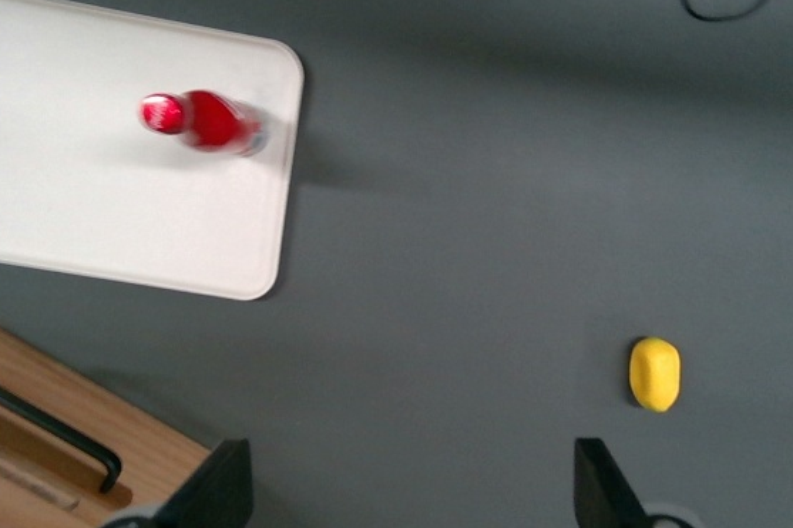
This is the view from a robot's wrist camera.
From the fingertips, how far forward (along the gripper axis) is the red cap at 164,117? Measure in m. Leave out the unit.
0.257
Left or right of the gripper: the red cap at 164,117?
left
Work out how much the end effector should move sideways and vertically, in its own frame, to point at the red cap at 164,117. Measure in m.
left: 0.192, up: 0.125
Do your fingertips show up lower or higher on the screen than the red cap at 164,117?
lower
